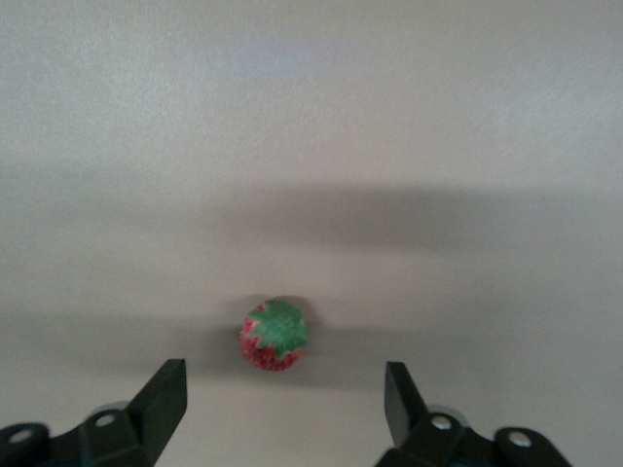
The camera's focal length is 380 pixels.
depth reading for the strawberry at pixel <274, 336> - 169mm
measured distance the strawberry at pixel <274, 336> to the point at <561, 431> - 183mm
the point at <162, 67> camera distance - 169mm
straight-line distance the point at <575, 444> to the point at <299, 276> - 193mm
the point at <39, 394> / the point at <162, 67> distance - 187mm
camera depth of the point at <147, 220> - 185mm
